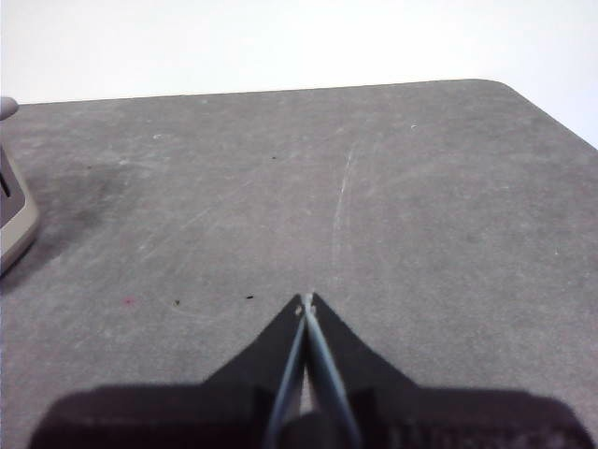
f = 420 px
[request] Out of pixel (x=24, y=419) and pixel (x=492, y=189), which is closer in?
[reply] pixel (x=24, y=419)
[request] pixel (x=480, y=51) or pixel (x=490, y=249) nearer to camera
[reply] pixel (x=490, y=249)
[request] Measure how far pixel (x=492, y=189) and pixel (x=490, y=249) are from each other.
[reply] about 100 millimeters
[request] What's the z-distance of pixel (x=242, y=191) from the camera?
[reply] about 440 millimeters
